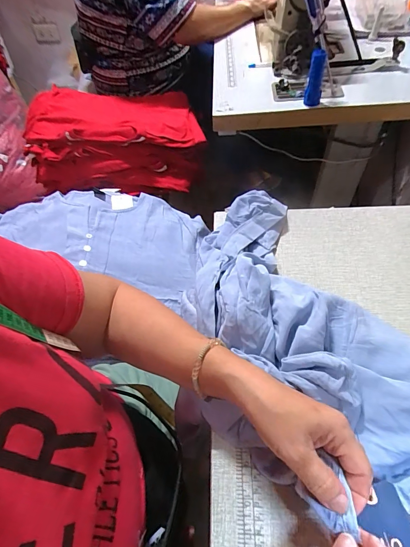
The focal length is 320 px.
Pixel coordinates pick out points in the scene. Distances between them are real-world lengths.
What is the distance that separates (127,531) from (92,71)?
1210 mm

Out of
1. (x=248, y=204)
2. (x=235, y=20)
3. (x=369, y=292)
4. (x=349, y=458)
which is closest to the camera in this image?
(x=349, y=458)

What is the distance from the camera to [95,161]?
0.888 meters

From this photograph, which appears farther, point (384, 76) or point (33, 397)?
point (384, 76)

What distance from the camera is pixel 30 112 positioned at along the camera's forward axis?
0.960 m

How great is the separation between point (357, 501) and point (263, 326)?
0.162 m

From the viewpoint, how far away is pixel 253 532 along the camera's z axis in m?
0.283

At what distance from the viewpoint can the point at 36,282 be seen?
0.291 m

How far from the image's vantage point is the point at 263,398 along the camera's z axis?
0.884ft

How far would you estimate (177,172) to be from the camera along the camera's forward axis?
94.3 centimetres

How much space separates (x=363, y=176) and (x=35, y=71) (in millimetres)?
1723

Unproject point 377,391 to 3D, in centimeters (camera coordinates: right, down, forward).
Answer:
(16.6, 11.4, 31.2)

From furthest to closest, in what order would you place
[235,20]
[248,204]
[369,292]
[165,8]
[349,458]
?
[235,20] > [165,8] > [248,204] > [369,292] > [349,458]

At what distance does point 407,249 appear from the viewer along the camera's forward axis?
0.447m

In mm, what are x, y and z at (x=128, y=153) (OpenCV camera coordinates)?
(-215, -335, 901)

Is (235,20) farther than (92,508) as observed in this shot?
Yes

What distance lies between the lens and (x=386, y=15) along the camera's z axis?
801 mm

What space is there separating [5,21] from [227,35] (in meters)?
1.382

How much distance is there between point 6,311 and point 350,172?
3.153 ft

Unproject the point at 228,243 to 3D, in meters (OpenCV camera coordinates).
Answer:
(0.031, -0.041, 0.436)

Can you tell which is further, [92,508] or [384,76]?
[384,76]

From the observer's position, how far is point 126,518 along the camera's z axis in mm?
322

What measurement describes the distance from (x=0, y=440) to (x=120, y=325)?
15.6 centimetres
